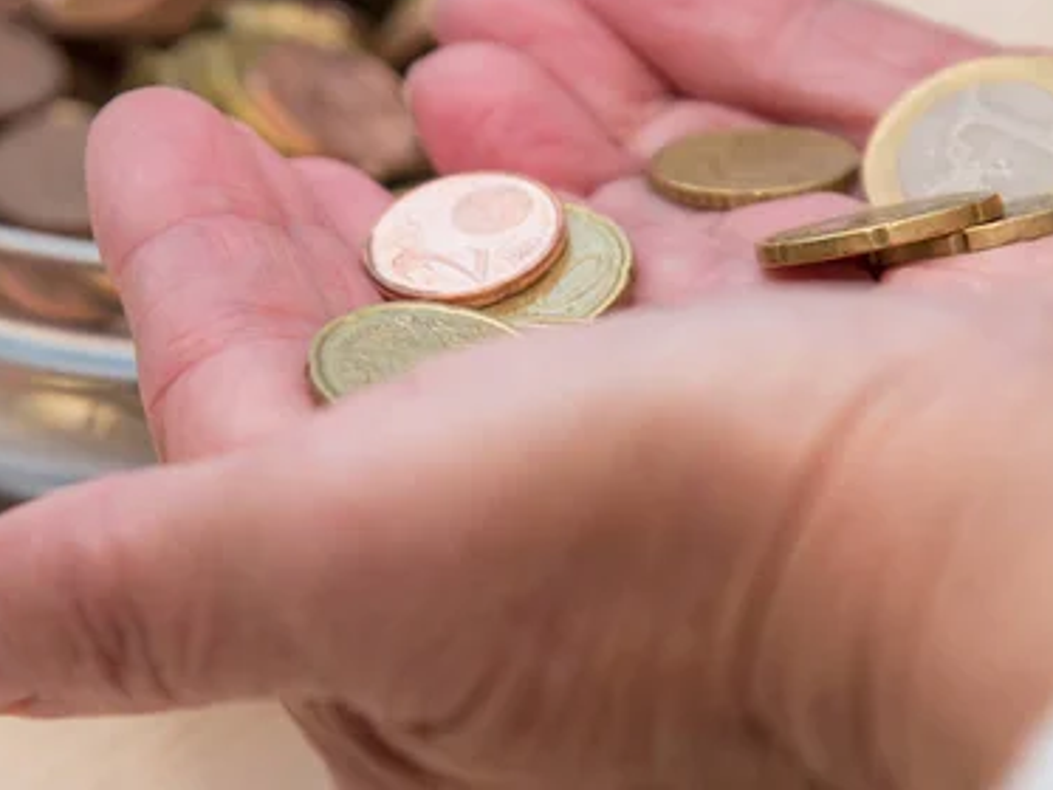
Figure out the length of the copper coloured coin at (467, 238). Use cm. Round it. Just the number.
2

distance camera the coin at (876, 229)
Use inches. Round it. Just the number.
10

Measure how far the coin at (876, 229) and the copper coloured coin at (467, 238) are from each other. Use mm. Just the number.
40

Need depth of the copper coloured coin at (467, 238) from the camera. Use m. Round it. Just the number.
0.27

